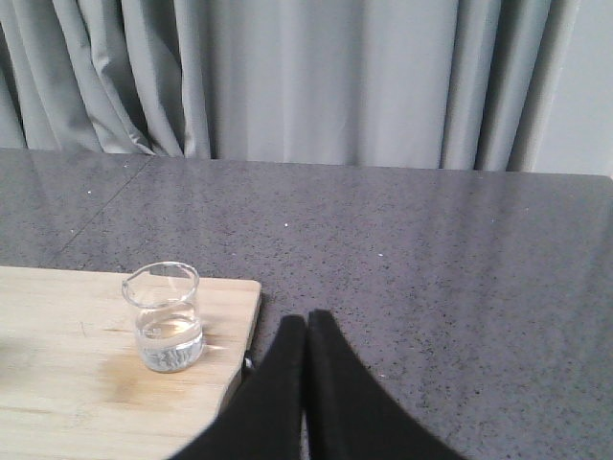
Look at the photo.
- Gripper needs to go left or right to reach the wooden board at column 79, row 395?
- Confirmed: left.
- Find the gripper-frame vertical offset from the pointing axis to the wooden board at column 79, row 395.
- The gripper should go 142 millimeters down.
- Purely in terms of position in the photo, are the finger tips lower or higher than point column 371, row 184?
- In the photo, the finger tips appear lower than point column 371, row 184.
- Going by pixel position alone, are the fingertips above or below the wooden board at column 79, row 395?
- The fingertips appear above the wooden board at column 79, row 395 in the image.
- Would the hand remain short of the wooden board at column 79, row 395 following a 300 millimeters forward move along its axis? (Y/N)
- N
